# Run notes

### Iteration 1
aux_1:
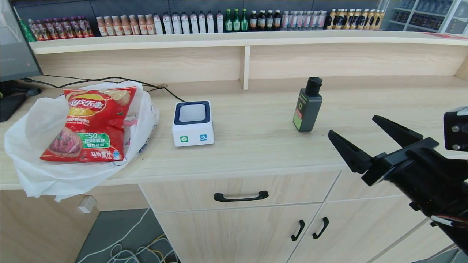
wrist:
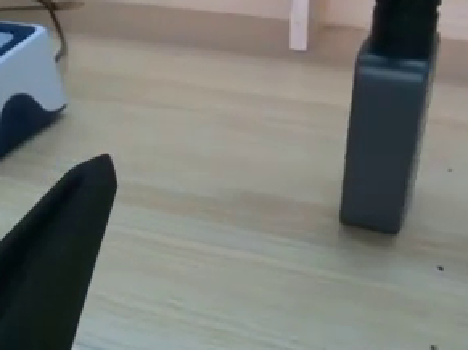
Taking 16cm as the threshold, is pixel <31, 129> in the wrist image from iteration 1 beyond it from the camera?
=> Yes

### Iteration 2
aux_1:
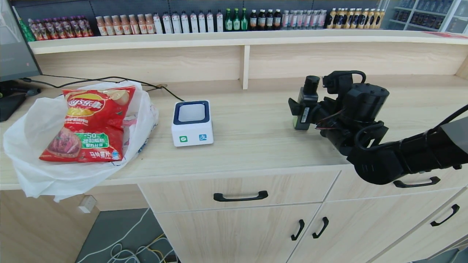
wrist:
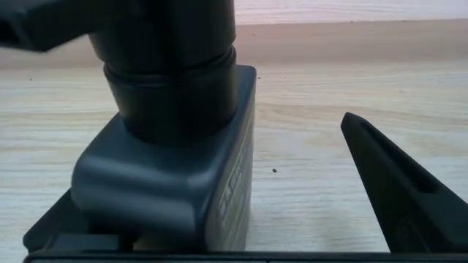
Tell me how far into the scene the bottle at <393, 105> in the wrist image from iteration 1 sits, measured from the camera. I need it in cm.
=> The range from the camera to the bottle at <393, 105> in the wrist image from iteration 1 is 23.9cm.

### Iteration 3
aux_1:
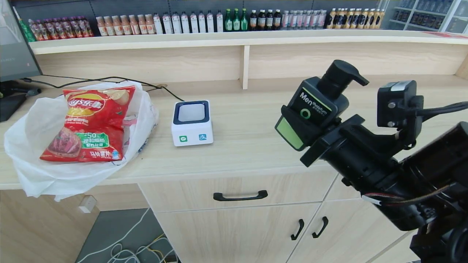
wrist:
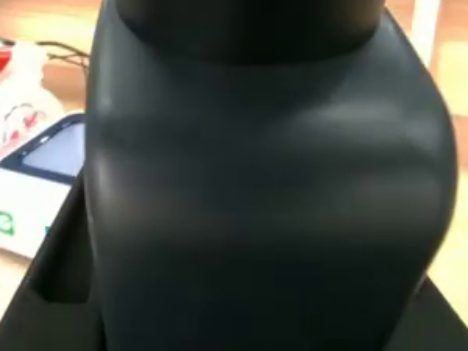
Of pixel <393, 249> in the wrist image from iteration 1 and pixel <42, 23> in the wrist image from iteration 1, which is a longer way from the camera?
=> Seen from the camera, of pixel <393, 249> in the wrist image from iteration 1 and pixel <42, 23> in the wrist image from iteration 1 the further one is pixel <42, 23> in the wrist image from iteration 1.
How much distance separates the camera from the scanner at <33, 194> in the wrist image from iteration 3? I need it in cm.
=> The depth of the scanner at <33, 194> in the wrist image from iteration 3 is 29.6cm.
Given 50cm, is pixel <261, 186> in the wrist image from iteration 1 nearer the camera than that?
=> Yes
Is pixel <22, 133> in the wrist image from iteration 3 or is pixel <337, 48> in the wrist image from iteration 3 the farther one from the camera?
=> Depth comparison of pixel <22, 133> in the wrist image from iteration 3 and pixel <337, 48> in the wrist image from iteration 3: the farther is pixel <22, 133> in the wrist image from iteration 3.
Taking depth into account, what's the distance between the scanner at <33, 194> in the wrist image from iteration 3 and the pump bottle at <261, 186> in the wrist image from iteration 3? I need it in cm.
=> The scanner at <33, 194> in the wrist image from iteration 3 and the pump bottle at <261, 186> in the wrist image from iteration 3 sit about 27.5cm from each other.
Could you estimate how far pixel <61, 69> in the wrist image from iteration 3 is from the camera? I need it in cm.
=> Seen from the camera, pixel <61, 69> in the wrist image from iteration 3 lies at a depth of 73.2cm.
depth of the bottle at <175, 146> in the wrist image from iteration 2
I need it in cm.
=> Along the camera's viewing axis, the bottle at <175, 146> in the wrist image from iteration 2 is 6.1cm out.
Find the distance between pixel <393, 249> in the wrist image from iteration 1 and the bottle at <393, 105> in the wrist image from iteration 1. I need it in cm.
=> The estimated distance from the bottle at <393, 105> in the wrist image from iteration 1 to pixel <393, 249> in the wrist image from iteration 1 is 7.6cm.
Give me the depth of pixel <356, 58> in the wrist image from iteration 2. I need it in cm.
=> From where the picture was taken, pixel <356, 58> in the wrist image from iteration 2 is about 26.7cm away.
